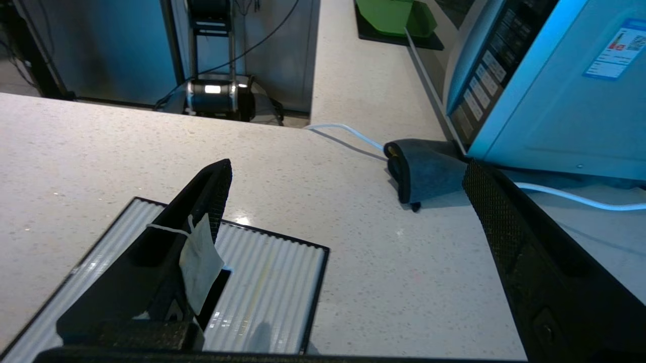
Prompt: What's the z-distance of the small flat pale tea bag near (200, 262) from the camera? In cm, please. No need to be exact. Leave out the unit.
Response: 9

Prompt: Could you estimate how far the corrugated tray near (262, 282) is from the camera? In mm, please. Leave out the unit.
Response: 178

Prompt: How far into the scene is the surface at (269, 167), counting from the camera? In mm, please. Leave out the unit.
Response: 448

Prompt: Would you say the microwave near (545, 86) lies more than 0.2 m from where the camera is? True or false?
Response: True.

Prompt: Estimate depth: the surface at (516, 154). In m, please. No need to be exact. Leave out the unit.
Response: 0.45

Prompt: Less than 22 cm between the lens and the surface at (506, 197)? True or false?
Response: True.

